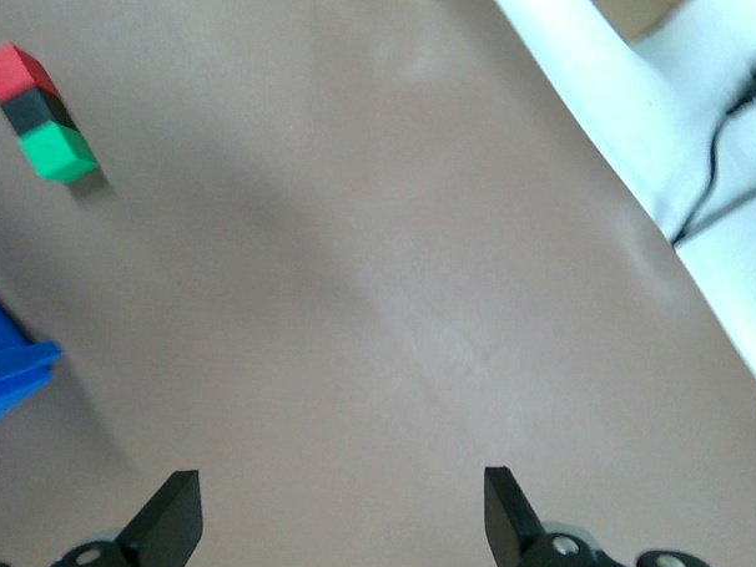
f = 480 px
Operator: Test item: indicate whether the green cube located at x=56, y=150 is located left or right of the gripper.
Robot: Should be left.
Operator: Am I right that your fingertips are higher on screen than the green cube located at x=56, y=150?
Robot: No.
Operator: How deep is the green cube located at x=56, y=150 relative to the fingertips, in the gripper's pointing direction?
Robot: About 0.262 m, forward only.
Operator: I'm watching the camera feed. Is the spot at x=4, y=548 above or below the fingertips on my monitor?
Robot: The spot at x=4, y=548 appears below the fingertips in the photo.
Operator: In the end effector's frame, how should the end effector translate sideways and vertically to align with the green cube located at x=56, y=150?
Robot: Move the gripper 0.255 m to the left and 0.158 m up.
